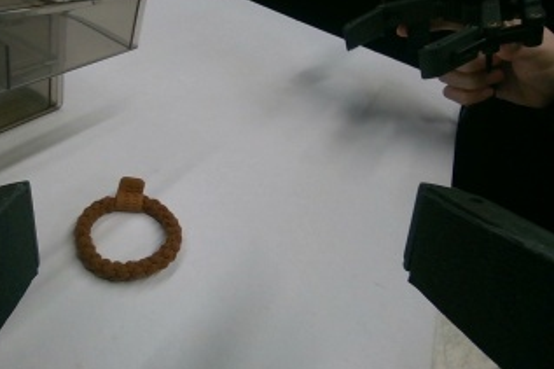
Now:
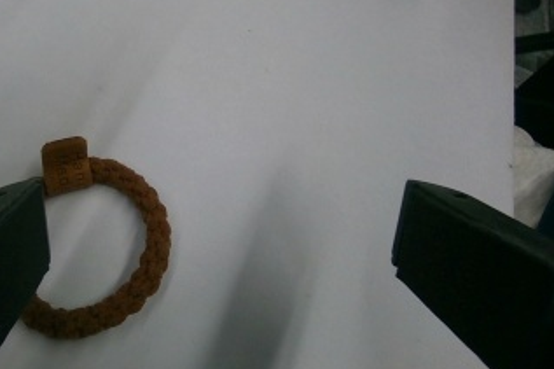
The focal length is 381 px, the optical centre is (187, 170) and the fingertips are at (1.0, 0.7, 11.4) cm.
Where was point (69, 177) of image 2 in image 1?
[129, 200]
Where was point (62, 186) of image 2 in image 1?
[124, 204]
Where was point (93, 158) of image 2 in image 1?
[145, 196]
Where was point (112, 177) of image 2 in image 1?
[154, 207]
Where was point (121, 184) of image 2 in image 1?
[158, 212]
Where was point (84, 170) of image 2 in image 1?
[139, 199]
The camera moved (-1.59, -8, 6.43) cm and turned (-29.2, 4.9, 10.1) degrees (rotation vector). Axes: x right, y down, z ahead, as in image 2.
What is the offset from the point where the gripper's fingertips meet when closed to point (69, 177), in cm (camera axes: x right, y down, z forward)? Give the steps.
In image 1: (129, 200)
Lens distortion: small
With the camera's turn undone = (129, 200) rotated by (29.2, -4.9, -10.1) degrees = (76, 9)
Disparity in y = 9 - 177 = -168 px
Pixels from centre = 9 - 170 = -161 px
Depth = (focal length * move down - pixels from centre * move ahead) / disparity = (381 * (-8) - (-161) * 6.43) / (-168) = (-3048 - (-1035.23)) / (-168) = -2012.77 / (-168) = 12.0 cm
Right of the camera = (x - centre x) * depth / focal length = (69 - 187) * 12.0 / 381 = -3.7 cm
Down from the camera = (y - centre y) * depth / focal length = (177 - 170) * 12.0 / 381 = 0.2 cm
From the fingertips = (right, down, depth) - fingertips = (-3.7, 0.2, 12.0) - (1.0, 0.7, 11.4) = (-4.7, -0.5, 0.6) cm
Between the fingers? maybe
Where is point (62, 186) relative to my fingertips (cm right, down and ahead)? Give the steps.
In image 1: (124, 204)
Lens distortion: small
With the camera's turn undone = (124, 204) rotated by (29.2, -4.9, -10.1) degrees = (72, 15)
Disparity in y = 15 - 186 = -171 px
Pixels from centre = 15 - 170 = -155 px
Depth = (focal length * move down - pixels from centre * move ahead) / disparity = (381 * (-8) - (-155) * 6.43) / (-171) = (-3048 - (-996.65)) / (-171) = -2051.35 / (-171) = 12.0 cm
Right of the camera = (x - centre x) * depth / focal length = (62 - 187) * 12.0 / 381 = -3.9 cm
Down from the camera = (y - centre y) * depth / focal length = (186 - 170) * 12.0 / 381 = 0.5 cm
From the fingertips = (right, down, depth) - fingertips = (-3.9, 0.5, 12.0) - (1.0, 0.7, 11.4) = (-4.9, -0.2, 0.6) cm
Between the fingers? maybe
